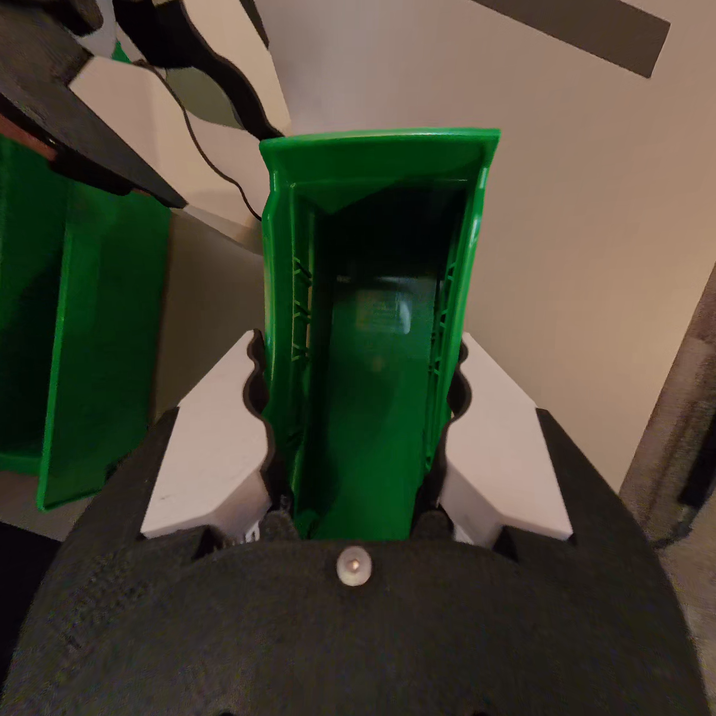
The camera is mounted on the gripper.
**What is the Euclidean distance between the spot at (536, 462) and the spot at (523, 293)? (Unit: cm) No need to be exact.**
about 24 centimetres

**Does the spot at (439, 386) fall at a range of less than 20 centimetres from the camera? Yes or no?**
yes

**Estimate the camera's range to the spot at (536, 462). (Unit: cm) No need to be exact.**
about 7 centimetres

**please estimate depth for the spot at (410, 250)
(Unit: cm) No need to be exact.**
about 21 centimetres

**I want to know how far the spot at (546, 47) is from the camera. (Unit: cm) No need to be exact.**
about 26 centimetres

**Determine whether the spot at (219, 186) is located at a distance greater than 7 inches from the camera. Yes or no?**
no

